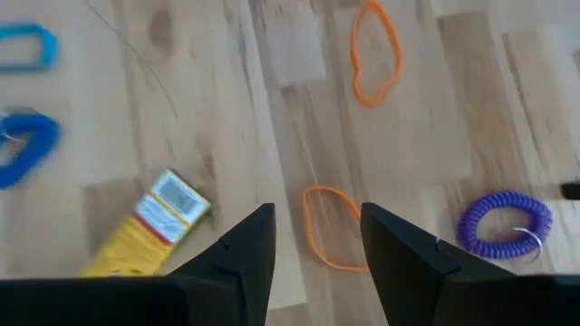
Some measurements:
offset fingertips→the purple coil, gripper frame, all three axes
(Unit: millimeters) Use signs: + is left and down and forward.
(-120, +64, +63)
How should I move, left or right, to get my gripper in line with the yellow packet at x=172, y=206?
left
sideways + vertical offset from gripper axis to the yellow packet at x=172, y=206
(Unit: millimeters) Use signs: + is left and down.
(+86, +33)
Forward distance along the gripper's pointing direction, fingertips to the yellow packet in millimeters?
63
